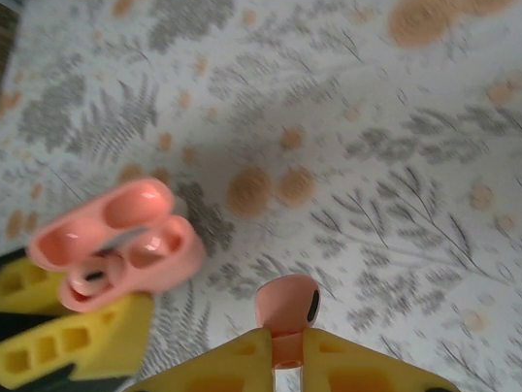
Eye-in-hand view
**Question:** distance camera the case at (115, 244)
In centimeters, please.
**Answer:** 16.6 centimeters.

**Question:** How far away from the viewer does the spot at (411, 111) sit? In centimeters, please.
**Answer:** 23.8 centimeters.

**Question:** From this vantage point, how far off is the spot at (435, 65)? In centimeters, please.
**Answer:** 23.6 centimeters.

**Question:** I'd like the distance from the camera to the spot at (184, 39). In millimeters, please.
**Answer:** 386 millimeters.

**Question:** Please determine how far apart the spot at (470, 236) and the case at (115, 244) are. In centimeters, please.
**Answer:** 18.2 centimeters.

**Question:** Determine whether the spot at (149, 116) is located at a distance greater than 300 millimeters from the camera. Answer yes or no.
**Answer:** Yes.

